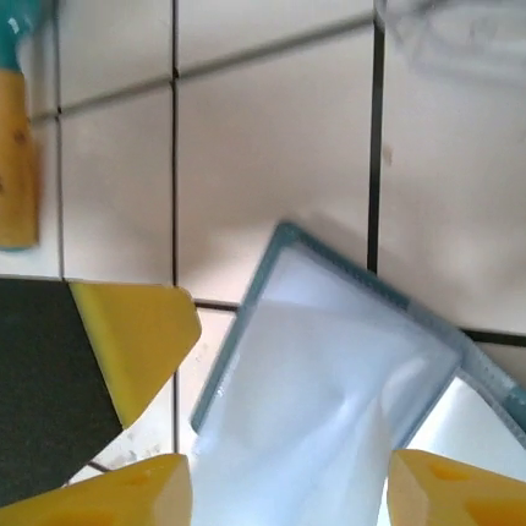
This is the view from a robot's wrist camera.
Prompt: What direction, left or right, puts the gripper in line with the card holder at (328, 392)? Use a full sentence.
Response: With respect to the fingers, the card holder at (328, 392) is located on the right.

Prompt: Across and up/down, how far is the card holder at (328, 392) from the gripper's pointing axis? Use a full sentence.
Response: To center the card holder at (328, 392) on the tool axis, the gripper moves 15 mm right and 29 mm down.

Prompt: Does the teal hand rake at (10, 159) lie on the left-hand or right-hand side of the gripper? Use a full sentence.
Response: To center on the teal hand rake at (10, 159), the arm must translate left.

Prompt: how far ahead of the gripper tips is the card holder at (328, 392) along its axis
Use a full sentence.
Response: Ignoring sideways offset, the card holder at (328, 392) is ahead of the fingertips along the gripper's pointing direction by 65 mm.

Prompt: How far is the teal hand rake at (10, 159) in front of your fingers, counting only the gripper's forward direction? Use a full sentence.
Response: Along the tool axis, the teal hand rake at (10, 159) sits beyond the tool tip by 211 mm.

